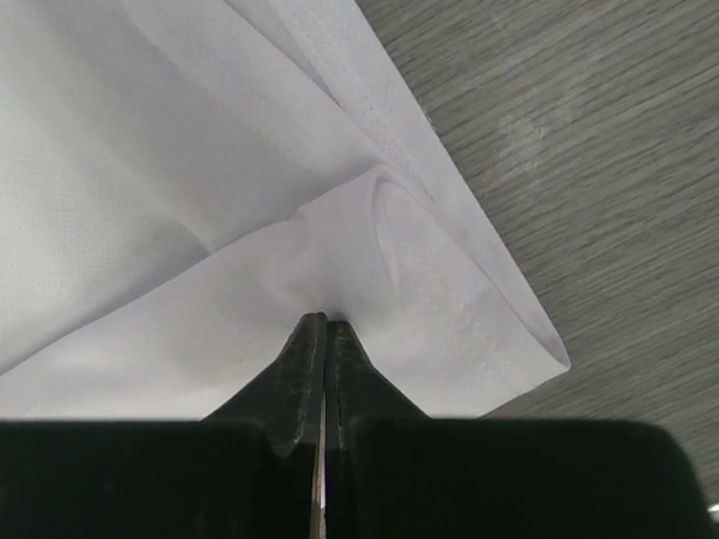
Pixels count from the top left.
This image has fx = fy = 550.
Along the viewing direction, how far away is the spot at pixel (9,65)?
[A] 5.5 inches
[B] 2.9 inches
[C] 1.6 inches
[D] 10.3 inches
[A] 5.5 inches
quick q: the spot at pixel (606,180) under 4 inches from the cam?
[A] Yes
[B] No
[B] No
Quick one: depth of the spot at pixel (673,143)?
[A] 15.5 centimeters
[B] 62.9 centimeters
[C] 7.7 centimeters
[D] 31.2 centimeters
[A] 15.5 centimeters
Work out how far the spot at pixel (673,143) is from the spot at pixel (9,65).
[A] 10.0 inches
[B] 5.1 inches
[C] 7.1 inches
[C] 7.1 inches
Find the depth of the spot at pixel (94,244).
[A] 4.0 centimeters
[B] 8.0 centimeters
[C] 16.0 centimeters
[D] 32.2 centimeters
[C] 16.0 centimeters
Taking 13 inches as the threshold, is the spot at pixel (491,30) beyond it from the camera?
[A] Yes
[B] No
[B] No
